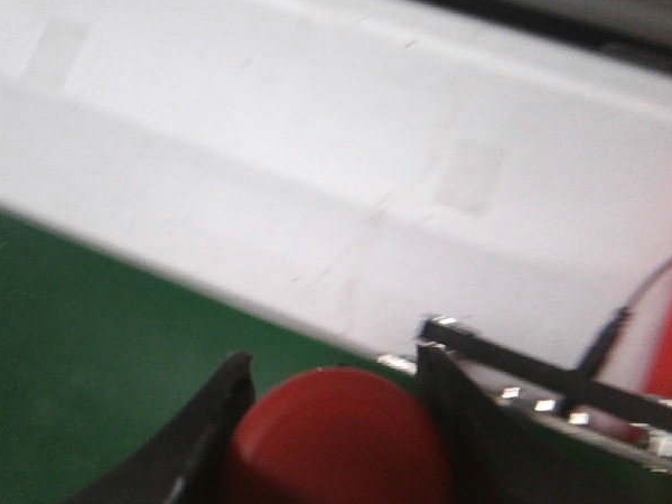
1. What distance is the spot at (659, 119) from the camera at?
0.301 m from the camera.
2. distance from camera to the spot at (341, 136)?
Roughly 0.322 m.
3. how far apart the spot at (341, 136) and the spot at (659, 119)
They're about 0.173 m apart.
